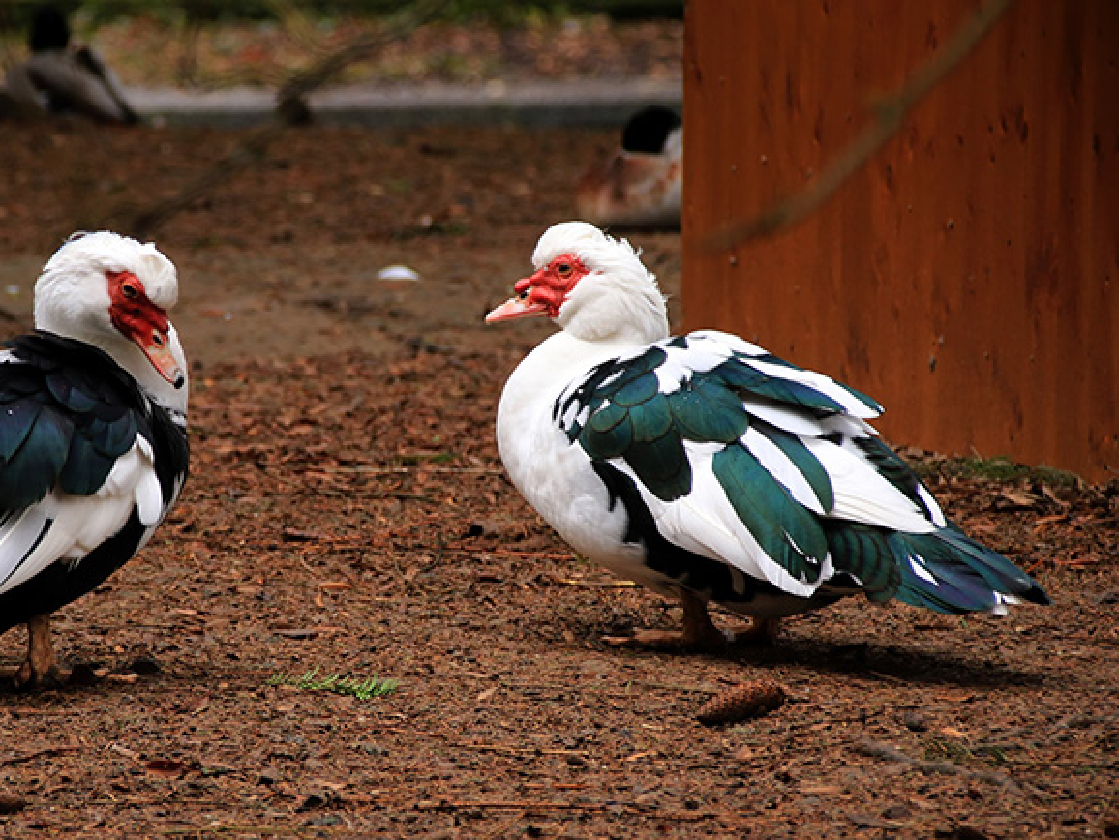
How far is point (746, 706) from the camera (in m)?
7.676
